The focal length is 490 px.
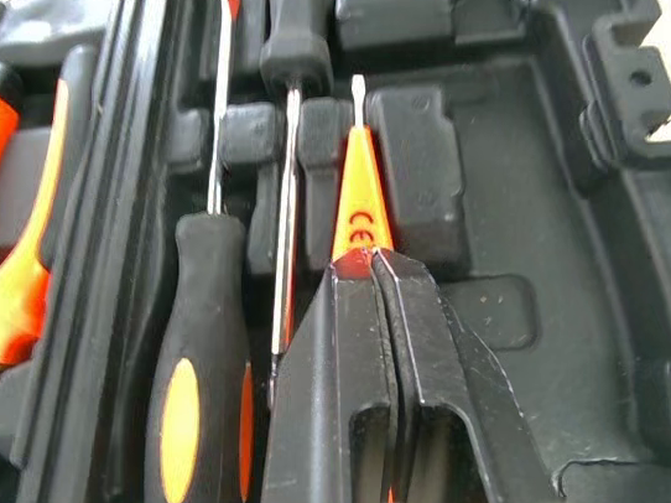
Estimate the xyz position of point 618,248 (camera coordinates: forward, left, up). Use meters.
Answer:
(0.119, -0.069, 0.001)

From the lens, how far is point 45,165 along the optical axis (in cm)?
15.0

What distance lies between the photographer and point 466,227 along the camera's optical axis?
0.123 meters

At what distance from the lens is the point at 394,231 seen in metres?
0.121

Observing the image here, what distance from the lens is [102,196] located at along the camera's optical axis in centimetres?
13.2

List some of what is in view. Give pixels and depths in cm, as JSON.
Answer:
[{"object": "small orange screwdriver", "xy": [360, 197], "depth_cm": 12.1}]

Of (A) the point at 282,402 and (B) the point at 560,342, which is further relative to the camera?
(B) the point at 560,342

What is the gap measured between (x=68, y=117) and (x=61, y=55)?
0.118 ft

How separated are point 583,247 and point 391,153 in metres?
0.056

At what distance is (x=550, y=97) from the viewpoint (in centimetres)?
14.0

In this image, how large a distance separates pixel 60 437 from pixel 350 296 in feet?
0.257

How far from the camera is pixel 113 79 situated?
14.6 cm

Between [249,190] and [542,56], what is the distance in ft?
0.310

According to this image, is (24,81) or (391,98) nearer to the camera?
(391,98)

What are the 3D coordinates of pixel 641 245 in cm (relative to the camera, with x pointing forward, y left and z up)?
(11.1, -7.0, 0.1)

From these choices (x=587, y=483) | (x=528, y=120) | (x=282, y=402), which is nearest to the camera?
(x=282, y=402)

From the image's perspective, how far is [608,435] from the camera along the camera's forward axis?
11.2 centimetres

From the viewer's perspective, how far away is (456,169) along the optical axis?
0.401ft
